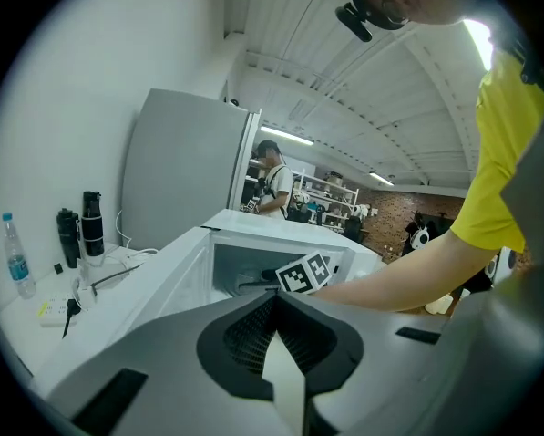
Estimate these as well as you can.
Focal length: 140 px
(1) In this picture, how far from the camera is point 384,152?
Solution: ~2.60m
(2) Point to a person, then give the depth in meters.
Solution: 273,174, 1.29m
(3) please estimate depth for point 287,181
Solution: ~1.22m
